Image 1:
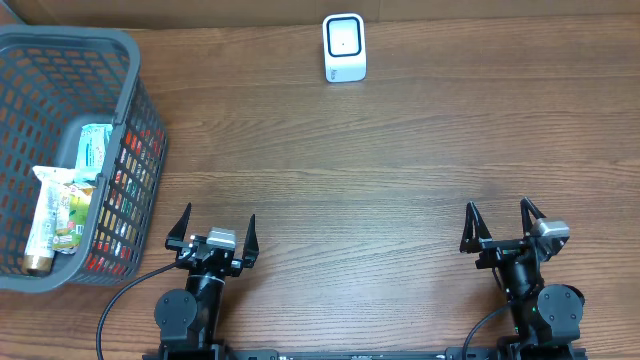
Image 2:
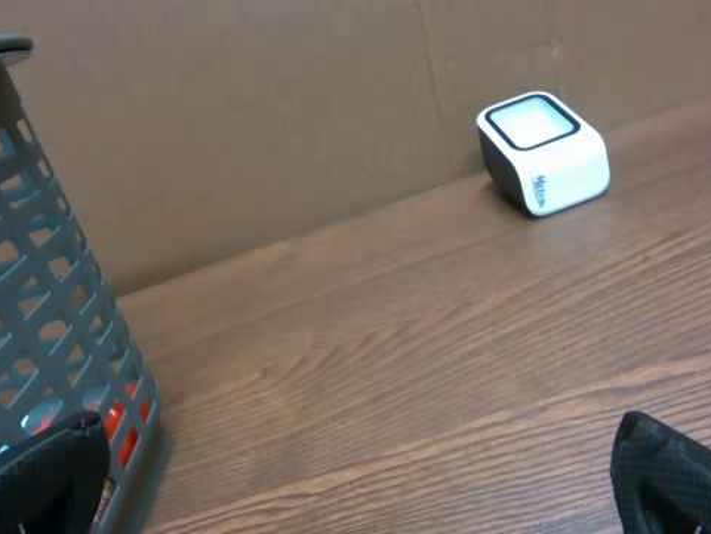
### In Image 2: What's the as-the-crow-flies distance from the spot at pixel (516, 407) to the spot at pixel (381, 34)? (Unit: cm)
The distance is about 43.4 cm.

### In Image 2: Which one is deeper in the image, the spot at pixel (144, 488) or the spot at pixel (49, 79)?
It would be the spot at pixel (49, 79).

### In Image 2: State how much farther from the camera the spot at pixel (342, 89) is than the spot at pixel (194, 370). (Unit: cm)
About 12.9 cm further away.

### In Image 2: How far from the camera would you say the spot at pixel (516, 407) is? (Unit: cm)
29.7 cm, roughly.

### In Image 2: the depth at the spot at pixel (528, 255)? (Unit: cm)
The camera is 43.2 cm from the spot at pixel (528, 255).

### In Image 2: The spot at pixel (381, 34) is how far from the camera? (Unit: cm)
About 54.4 cm.

